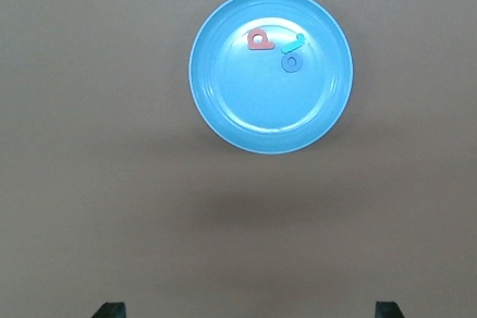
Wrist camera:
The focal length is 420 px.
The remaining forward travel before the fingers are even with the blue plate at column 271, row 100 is 38.0 centimetres.
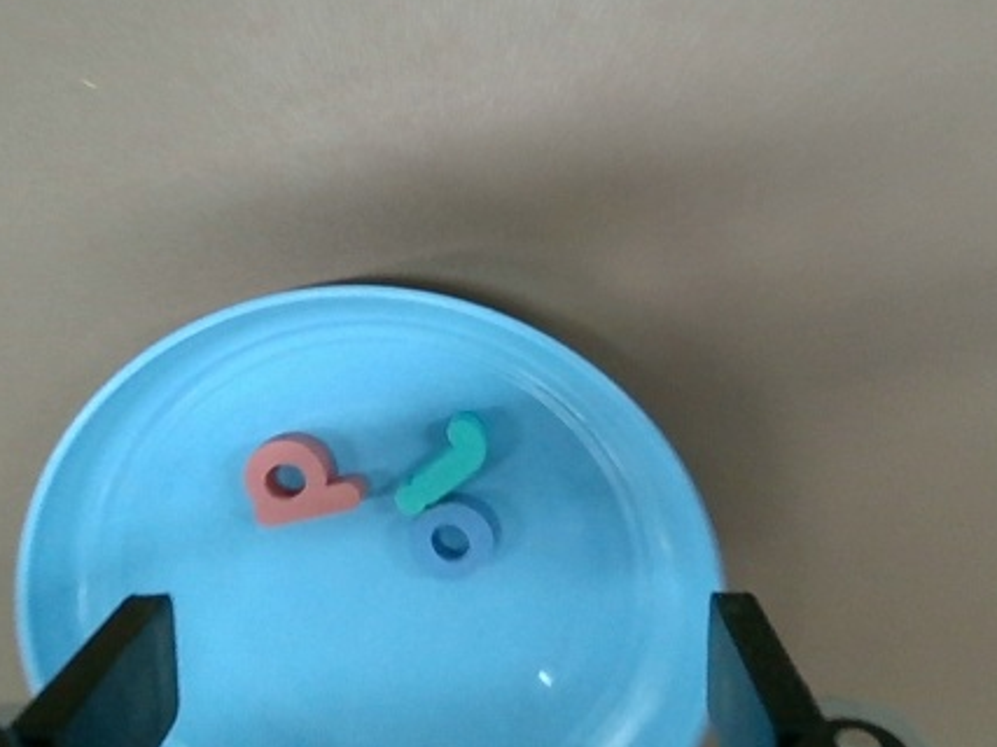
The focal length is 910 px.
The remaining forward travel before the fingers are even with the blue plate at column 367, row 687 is 10.1 centimetres.
